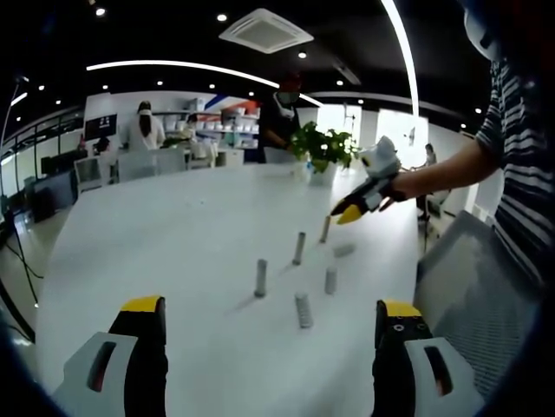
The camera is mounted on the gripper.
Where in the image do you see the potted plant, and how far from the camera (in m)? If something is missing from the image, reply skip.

(325, 148), 0.861 meters

